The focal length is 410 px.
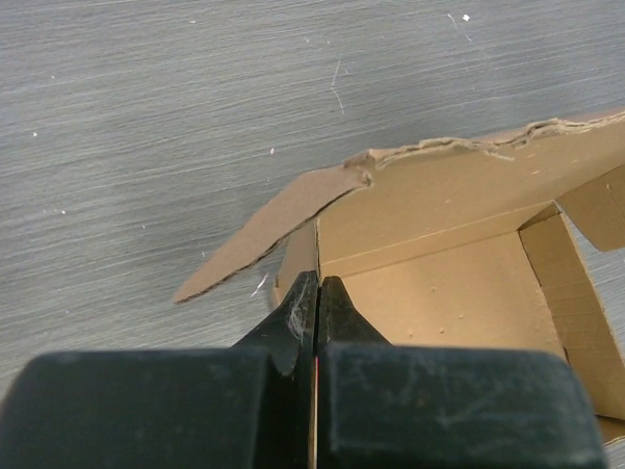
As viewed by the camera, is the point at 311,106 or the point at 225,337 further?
the point at 311,106

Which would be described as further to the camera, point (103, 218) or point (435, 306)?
point (435, 306)

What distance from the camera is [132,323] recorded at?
33.9 cm

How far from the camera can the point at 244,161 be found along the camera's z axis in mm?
373

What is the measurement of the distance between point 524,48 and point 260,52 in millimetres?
289

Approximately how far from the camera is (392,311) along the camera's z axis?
36.7 cm

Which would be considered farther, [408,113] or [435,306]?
[408,113]

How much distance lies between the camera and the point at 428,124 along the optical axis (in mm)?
407

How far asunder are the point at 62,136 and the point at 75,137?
0.01 m

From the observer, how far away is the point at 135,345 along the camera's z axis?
1.107ft

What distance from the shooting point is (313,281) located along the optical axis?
0.14 m

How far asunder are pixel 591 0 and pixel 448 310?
0.40 metres

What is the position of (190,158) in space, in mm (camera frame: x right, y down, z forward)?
(-109, -68, 366)

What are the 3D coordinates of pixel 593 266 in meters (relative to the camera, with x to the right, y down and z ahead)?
(0.292, 0.034, 0.413)

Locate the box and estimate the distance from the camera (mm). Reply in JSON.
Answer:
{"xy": [454, 293], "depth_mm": 380}

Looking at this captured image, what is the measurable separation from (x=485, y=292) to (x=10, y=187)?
1.409 ft

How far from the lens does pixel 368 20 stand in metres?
0.41

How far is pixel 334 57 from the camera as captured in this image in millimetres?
401
